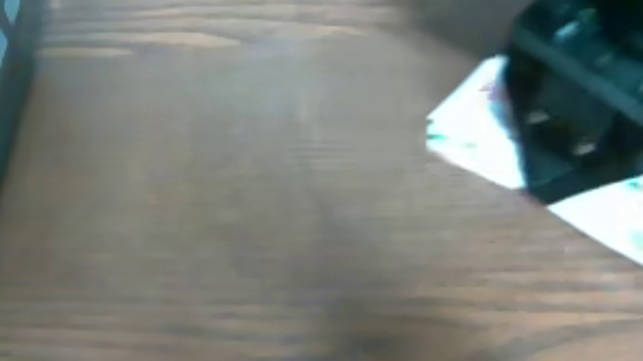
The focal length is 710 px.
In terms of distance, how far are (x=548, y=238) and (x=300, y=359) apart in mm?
124

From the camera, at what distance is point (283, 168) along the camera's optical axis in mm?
349

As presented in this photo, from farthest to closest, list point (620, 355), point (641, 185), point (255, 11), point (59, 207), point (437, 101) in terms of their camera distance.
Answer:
1. point (255, 11)
2. point (437, 101)
3. point (59, 207)
4. point (641, 185)
5. point (620, 355)

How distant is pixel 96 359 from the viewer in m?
0.297

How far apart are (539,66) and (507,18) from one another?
0.512 ft

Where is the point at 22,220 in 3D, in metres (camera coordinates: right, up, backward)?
(-0.146, -0.020, -0.339)

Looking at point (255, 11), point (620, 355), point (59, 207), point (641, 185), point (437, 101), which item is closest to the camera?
point (620, 355)

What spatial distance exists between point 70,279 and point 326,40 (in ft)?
0.616

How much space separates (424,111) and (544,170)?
80mm

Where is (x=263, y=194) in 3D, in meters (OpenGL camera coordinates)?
(-0.028, -0.007, -0.340)

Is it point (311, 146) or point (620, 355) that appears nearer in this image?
point (620, 355)

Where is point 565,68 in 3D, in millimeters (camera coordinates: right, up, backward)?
(83, 38, -245)

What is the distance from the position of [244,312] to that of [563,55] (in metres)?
0.165

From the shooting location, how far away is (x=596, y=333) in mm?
294

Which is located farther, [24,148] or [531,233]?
[24,148]

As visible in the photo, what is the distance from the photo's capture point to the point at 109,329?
304 mm

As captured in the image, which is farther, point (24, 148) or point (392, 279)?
point (24, 148)

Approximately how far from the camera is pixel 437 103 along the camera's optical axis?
368 mm

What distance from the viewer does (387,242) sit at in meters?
0.323

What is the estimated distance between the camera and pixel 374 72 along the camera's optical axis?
38.2cm

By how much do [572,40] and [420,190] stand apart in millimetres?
112

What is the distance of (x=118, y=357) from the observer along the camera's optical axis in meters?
0.297

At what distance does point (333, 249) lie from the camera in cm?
32.2
